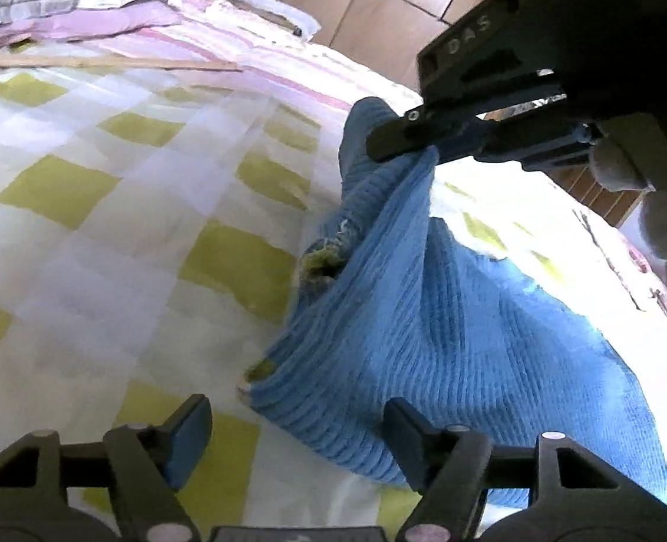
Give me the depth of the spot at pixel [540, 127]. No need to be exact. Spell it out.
Seventeen centimetres
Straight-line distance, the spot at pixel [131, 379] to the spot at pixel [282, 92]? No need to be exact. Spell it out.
Fifty-two centimetres
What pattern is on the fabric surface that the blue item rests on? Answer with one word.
Checkered
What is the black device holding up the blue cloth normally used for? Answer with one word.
Gripping
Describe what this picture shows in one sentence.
A black gripper is pinching and lifting part of a blue ribbed cloth from a white and yellow-green checkered sheet, with more fabric in the background.
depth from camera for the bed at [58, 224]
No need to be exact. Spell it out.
Eighteen centimetres
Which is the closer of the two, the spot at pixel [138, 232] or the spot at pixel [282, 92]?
The spot at pixel [138, 232]
